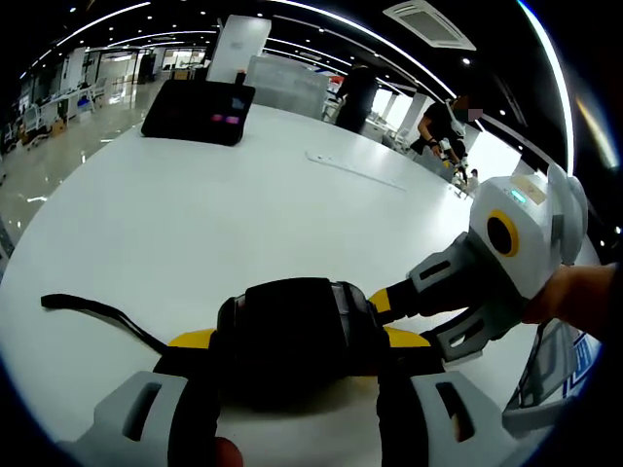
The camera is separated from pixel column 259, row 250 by 20.7 cm.
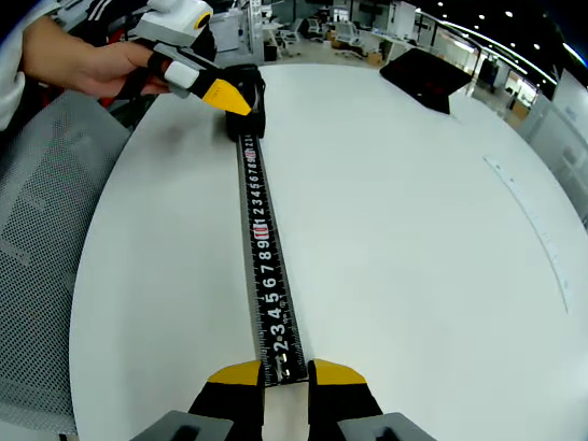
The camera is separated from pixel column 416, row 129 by 30.1 cm.
